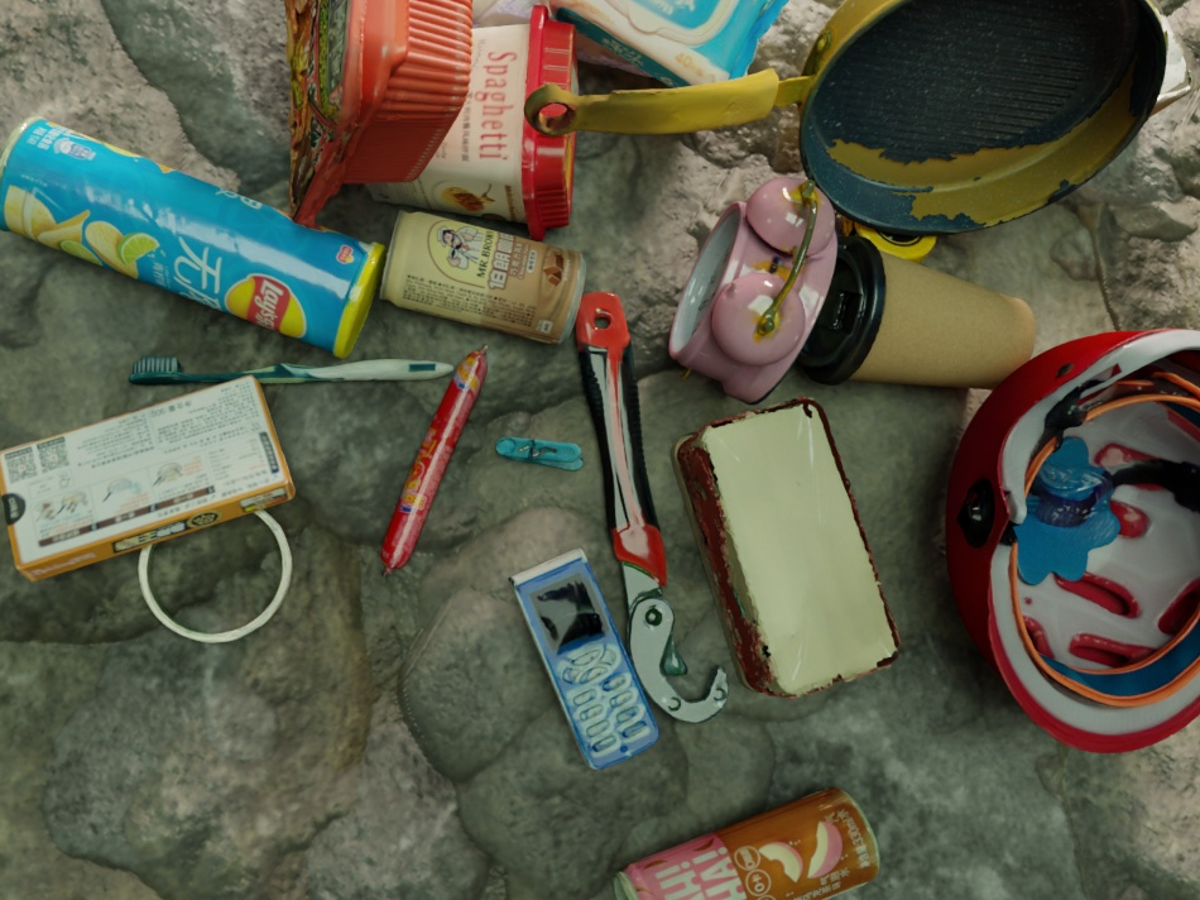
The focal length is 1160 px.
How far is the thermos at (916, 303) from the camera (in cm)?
72.6
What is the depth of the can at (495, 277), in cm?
70.0
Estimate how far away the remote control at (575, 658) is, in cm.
69.3
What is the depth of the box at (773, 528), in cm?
69.5
